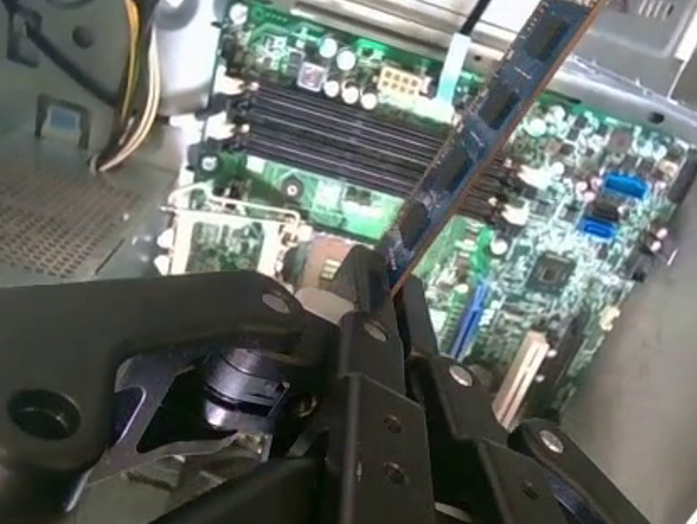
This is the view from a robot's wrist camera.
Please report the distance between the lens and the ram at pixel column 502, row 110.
approximately 14.7 centimeters

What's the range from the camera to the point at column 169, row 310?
approximately 9.3 centimeters

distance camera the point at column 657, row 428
approximately 31.6 centimeters

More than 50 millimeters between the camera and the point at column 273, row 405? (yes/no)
yes

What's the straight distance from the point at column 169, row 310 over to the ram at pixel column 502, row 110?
approximately 8.9 centimeters

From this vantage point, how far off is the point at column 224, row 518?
approximately 7.1 centimeters

